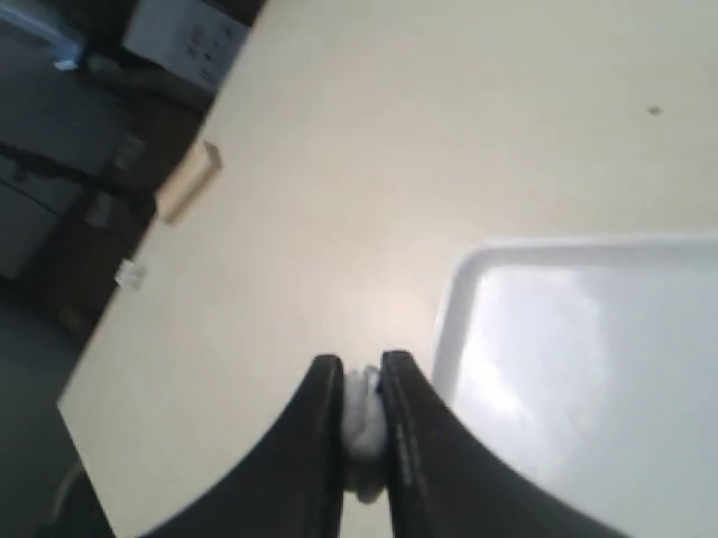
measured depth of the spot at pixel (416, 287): 38.6 cm
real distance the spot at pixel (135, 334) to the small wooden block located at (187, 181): 20.0 cm
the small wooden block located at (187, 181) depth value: 69.1 cm
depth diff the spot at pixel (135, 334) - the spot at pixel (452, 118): 26.1 cm
